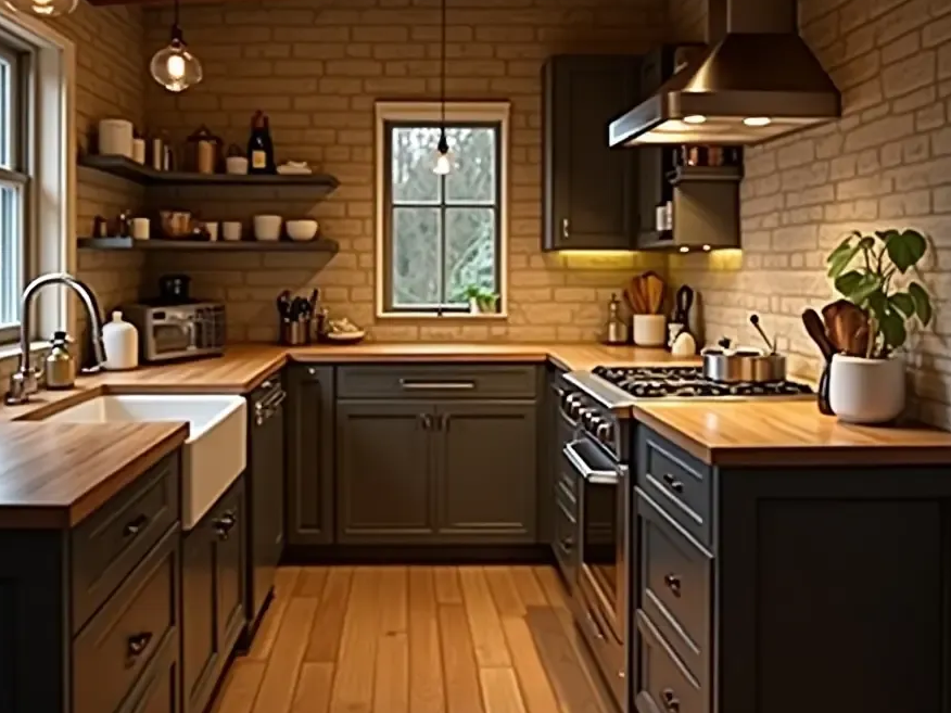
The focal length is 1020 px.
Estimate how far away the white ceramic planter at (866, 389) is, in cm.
257.8
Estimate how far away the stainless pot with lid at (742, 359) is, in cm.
341.2
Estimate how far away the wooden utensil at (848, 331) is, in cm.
274.2
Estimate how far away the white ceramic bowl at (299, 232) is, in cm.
510.2
